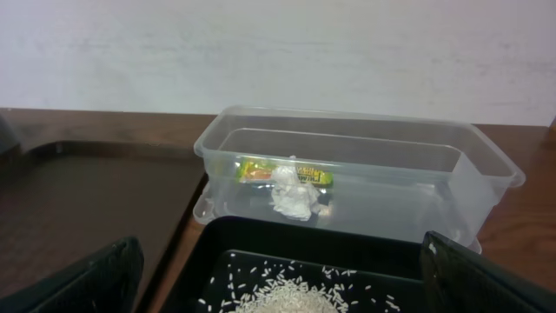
TCP lateral offset to the black tray seen at [261, 242]: left: 15 millimetres
the black tray seen at [261, 242] distance from viewpoint: 287 millimetres
